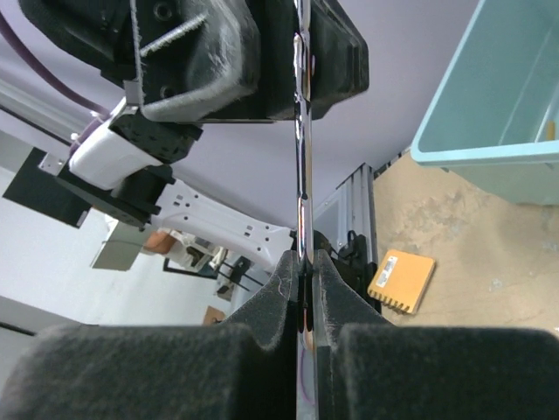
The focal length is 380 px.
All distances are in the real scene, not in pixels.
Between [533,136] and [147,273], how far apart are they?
8.848ft

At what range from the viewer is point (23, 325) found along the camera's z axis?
2.497 meters

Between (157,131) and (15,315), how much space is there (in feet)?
9.162

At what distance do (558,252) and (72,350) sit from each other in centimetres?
44.0

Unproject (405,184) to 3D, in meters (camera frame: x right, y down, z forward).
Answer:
(0.220, -0.045, 0.647)

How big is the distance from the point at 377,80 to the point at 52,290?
262.9 cm

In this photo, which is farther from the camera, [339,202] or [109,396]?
[339,202]

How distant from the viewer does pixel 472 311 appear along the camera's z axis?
16.27 inches

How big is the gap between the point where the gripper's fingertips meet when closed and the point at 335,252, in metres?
0.555

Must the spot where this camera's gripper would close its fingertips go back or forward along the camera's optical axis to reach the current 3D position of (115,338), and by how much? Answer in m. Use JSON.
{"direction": "back", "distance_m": 0.114}

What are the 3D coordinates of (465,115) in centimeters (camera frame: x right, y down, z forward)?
(21.5, -11.0, 42.2)

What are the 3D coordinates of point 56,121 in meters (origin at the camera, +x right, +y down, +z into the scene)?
(-0.465, -0.186, 0.831)

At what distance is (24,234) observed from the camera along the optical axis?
2.582m

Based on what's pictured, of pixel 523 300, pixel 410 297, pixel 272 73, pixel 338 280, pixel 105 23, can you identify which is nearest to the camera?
pixel 338 280

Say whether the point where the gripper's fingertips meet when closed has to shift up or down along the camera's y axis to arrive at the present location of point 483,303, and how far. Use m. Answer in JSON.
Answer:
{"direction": "down", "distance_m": 0.087}

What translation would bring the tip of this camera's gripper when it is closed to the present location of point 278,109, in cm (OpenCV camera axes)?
(-1.1, -5.7, 0.2)

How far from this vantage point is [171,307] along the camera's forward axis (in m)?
2.784

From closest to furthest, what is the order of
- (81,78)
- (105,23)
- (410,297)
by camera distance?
(105,23) → (410,297) → (81,78)

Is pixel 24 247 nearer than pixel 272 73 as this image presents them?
No

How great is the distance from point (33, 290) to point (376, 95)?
2647 millimetres

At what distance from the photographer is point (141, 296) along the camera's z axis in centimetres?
273.4

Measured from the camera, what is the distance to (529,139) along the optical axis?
442 mm

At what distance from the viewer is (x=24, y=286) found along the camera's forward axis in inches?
99.54

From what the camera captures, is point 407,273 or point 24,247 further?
point 24,247

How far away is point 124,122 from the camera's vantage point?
30.8 cm

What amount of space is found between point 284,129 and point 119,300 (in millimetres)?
2349

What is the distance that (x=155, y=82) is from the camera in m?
0.153
